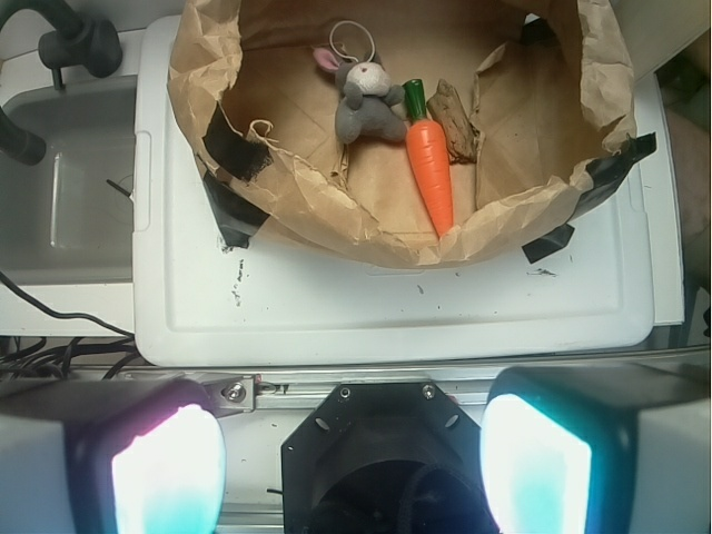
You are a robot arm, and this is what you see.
Operator: Give the depth of the spot at pixel <234, 406> relative to the camera. Use a full sentence.
Robot: The spot at pixel <234, 406> appears at a camera distance of 10.8 inches.
Operator: Give the depth of the spot at pixel <330, 21> relative to the camera. Use a full sentence.
Robot: The spot at pixel <330, 21> appears at a camera distance of 11.4 inches.
Operator: Give the depth of the spot at pixel <357, 295> relative to the camera. Use a full sentence.
Robot: The spot at pixel <357, 295> appears at a camera distance of 11.1 inches.
Operator: Give the depth of the spot at pixel <243, 356> relative to the camera. Use a full sentence.
Robot: The spot at pixel <243, 356> appears at a camera distance of 11.1 inches.
Operator: Give the depth of the spot at pixel <237, 136> relative to the camera. Use a full sentence.
Robot: The spot at pixel <237, 136> appears at a camera distance of 6.5 inches.
Operator: Give the depth of the spot at pixel <297, 269> relative to the camera. Use a full sentence.
Robot: The spot at pixel <297, 269> appears at a camera distance of 11.2 inches.
Operator: What is the depth value of the spot at pixel <661, 101>? Use a full sentence.
Robot: Relative to the camera, the spot at pixel <661, 101> sits at a depth of 11.2 inches.
